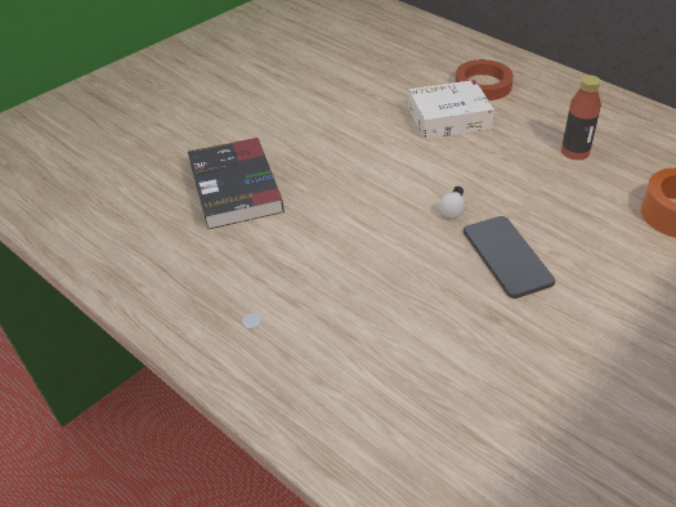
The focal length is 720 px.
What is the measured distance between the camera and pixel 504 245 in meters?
1.04

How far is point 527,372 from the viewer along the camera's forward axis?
0.89 metres

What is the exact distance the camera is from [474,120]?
1.25m

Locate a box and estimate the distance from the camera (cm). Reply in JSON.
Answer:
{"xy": [450, 110], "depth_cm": 124.3}

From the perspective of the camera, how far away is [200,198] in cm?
112.6

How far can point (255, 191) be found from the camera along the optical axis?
3.716 ft

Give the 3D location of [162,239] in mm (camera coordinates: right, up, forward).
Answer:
(-258, 20, 1103)

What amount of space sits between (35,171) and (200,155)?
27.3 cm

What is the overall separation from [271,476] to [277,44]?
0.98m

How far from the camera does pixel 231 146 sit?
122.0 cm

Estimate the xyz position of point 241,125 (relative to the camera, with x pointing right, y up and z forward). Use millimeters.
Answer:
(-170, 227, 1309)

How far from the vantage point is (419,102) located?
1.26m

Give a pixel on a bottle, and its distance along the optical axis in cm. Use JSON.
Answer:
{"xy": [582, 120], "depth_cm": 113.9}

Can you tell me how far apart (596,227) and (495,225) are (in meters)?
0.16

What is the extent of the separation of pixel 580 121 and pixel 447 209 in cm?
27.7

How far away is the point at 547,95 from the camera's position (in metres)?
1.34
